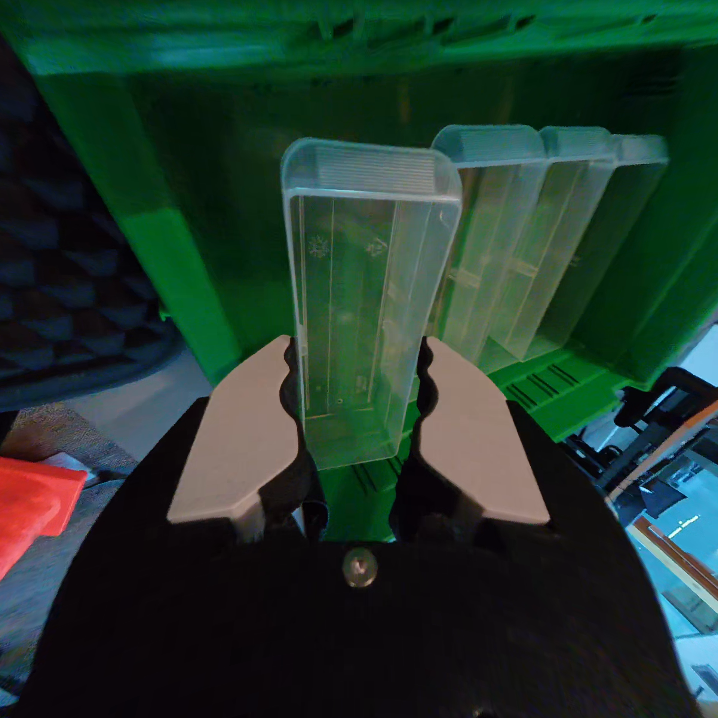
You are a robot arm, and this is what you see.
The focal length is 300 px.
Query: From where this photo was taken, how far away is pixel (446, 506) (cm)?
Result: Around 6.8 centimetres
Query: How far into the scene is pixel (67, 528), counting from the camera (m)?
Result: Around 1.084 metres
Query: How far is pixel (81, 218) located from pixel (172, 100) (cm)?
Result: Around 5.0 centimetres
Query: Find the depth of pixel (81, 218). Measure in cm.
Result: Around 9.7 centimetres
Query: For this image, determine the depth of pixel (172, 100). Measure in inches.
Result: Around 4.0 inches
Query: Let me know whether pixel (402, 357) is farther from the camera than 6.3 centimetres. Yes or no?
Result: Yes
